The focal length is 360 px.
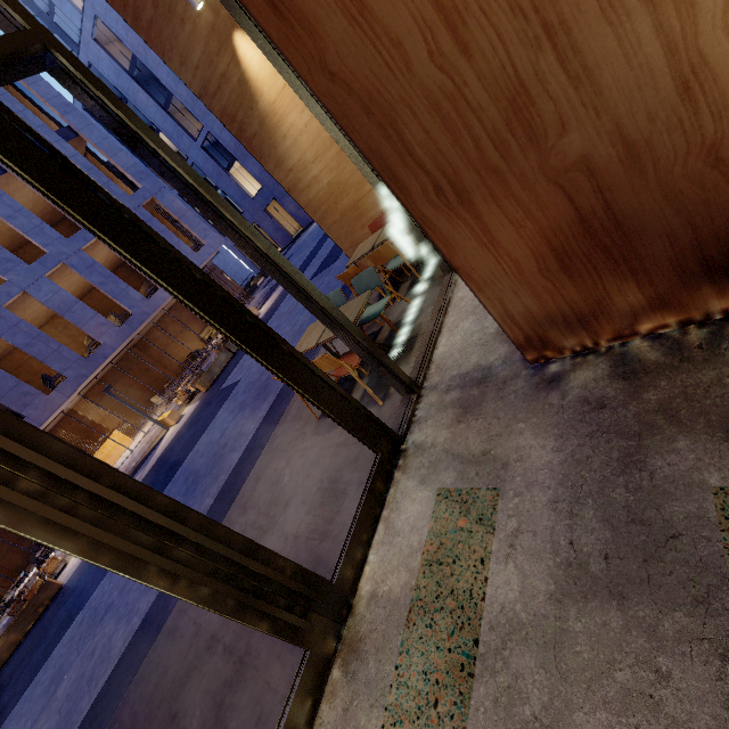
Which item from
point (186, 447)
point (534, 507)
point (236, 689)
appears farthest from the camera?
point (186, 447)

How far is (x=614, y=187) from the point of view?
1.74 m

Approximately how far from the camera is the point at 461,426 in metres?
2.90

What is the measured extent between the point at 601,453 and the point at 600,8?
197cm

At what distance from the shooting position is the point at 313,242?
22703 millimetres

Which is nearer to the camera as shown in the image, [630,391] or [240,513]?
[630,391]

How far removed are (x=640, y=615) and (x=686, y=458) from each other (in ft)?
2.44

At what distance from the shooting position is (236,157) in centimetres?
3050

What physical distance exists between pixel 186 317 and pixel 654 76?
29.6 m

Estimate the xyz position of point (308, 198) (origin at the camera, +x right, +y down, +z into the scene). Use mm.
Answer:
(-1092, -3211, 7062)

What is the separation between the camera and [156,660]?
12.7 ft

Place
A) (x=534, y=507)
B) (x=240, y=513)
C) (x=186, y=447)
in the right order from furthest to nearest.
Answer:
1. (x=186, y=447)
2. (x=240, y=513)
3. (x=534, y=507)

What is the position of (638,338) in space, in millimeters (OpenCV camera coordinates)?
(1732, -162, 2305)

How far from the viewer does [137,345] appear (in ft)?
80.5

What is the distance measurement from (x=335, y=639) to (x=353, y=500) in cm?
104

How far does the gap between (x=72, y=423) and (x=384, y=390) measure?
23612 millimetres

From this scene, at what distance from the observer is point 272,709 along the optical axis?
2459 mm

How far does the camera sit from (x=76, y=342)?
21.6 metres

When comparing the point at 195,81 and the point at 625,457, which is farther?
the point at 195,81

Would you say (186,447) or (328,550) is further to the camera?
(186,447)

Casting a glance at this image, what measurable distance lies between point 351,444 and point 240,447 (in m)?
4.54

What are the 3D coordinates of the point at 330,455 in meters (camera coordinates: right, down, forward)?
(-0.37, 1.00, 4.04)

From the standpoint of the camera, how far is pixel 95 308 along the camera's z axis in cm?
2348
